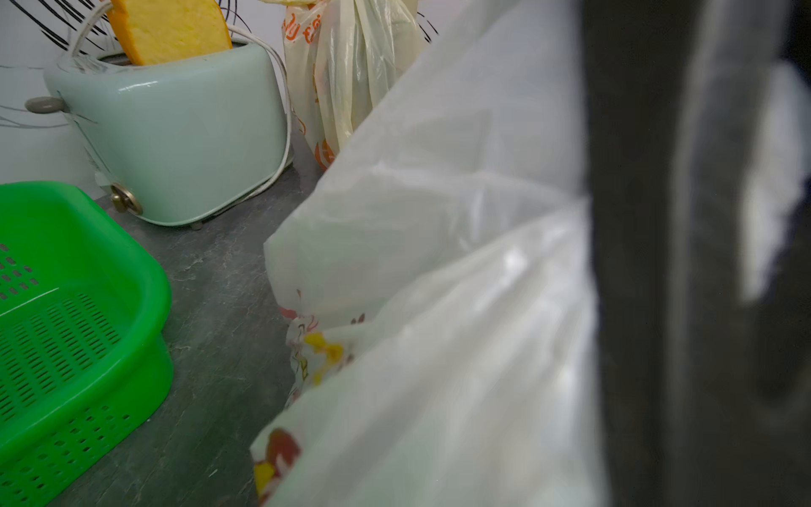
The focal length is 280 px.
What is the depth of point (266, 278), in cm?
32.3
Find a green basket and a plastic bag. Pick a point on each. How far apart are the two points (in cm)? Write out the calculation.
Green basket: at (72, 245), depth ≈ 28.2 cm
Plastic bag: at (420, 405), depth ≈ 6.9 cm
Difference in the image plane ≈ 33.8 cm
Depth difference = 28.2 - 6.9 = 21.3 cm
Total distance = sqrt(difference in the image plane^2 + depth difference^2) = sqrt(33.8^2 + 21.3^2) = 40.0 cm
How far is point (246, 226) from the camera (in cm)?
37.9
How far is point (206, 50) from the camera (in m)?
0.328
